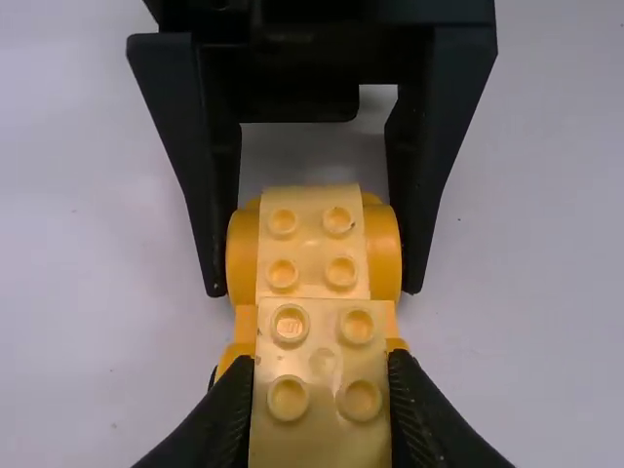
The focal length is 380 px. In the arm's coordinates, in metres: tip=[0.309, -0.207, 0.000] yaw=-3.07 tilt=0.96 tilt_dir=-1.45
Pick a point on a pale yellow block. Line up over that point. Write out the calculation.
Pale yellow block: at (322, 400)
Spot straight below the gripper: (322, 375)
Offset right in the picture ≈ 0.001 m
Offset up in the picture ≈ -0.006 m
Picture right, in the arm's axes = (cos(yaw), sin(yaw)) = (cos(-3.07), sin(-3.07)) = (-0.997, -0.072)
Picture up, in the arm's axes = (-sin(yaw), cos(yaw)) = (0.072, -0.997)
Move = offset right · picture right + offset up · picture up = 0.001 · (-0.997, -0.072) + (-0.006) · (0.072, -0.997) = (-0.001, 0.006) m
Target = tip + move = (0.309, -0.207) + (-0.001, 0.006) = (0.308, -0.201) m
Distance to move = √((-0.001)² + 0.006²) = 0.006 m
Lined up before the move (within 0.02 m)? 0.006 < 0.02, so yes
